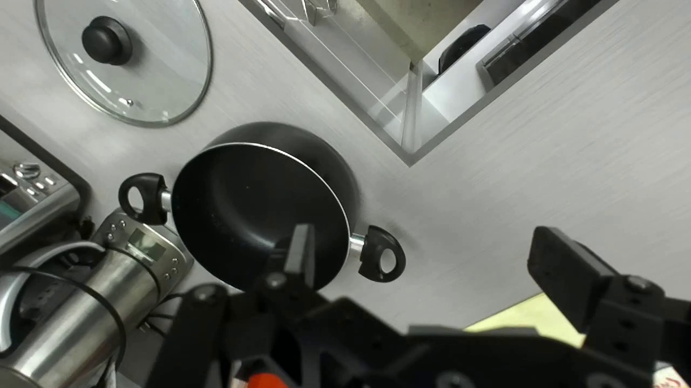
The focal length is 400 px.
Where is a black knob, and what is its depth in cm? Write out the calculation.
Location: (106, 42)
Edges: (92, 58), (123, 27)
Apparent span = √((123 - 92)² + (58 - 27)²) = 44 px
Actual span ≈ 5.4 cm
Depth = focal length × actual span / apparent span = 400 × 5.4 / 44 = 49.1 cm
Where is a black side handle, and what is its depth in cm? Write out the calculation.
Location: (380, 241)
Edges: (362, 250), (405, 262)
Apparent span = √((405 - 362)² + (262 - 250)²) = 45 px
Actual span ≈ 5.5 cm
Depth = focal length × actual span / apparent span = 400 × 5.5 / 45 = 48.9 cm
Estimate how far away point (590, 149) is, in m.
0.49
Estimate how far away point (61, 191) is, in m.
0.62
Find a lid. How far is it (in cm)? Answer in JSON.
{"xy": [128, 46], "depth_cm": 49.6}
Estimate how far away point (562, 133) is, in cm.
49.0
